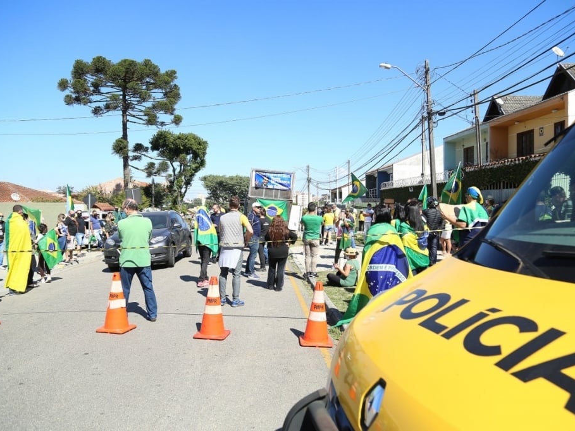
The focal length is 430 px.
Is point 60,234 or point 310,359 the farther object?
point 60,234

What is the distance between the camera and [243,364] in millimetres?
4985

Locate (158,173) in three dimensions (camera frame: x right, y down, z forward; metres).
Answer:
(-11.59, -3.78, 39.35)

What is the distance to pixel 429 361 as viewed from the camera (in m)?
1.43

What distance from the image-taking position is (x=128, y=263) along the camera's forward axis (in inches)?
266

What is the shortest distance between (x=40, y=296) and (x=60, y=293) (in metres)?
0.38

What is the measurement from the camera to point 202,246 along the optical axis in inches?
421

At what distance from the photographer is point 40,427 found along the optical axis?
3.59 metres

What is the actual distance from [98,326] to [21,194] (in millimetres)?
51277

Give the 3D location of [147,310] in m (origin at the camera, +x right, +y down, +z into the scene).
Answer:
(-2.21, 1.51, 6.93)

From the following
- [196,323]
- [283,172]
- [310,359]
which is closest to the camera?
[310,359]

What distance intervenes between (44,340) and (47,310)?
7.21ft

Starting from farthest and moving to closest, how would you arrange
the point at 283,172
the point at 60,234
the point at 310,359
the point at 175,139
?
the point at 175,139 → the point at 283,172 → the point at 60,234 → the point at 310,359

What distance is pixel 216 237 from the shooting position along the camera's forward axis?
11.6 m

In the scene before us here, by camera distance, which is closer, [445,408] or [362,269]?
[445,408]

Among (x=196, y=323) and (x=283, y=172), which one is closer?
(x=196, y=323)

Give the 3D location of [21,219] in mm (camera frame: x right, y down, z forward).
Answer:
(-5548, 85, 9183)

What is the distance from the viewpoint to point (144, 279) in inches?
267

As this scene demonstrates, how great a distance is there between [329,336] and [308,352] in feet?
2.50

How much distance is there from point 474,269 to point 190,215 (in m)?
36.6

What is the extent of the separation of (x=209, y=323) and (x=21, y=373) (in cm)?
219

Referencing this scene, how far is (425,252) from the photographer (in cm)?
663

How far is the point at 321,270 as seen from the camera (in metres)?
12.6
